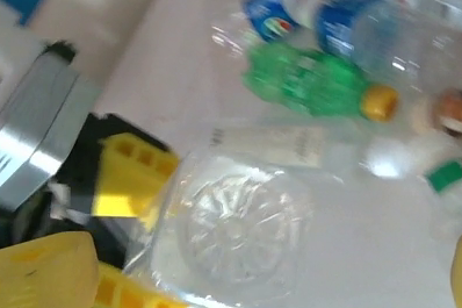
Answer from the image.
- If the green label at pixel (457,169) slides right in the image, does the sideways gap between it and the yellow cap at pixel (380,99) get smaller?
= no
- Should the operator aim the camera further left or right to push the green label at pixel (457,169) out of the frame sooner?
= left
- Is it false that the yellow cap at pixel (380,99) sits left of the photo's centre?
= yes
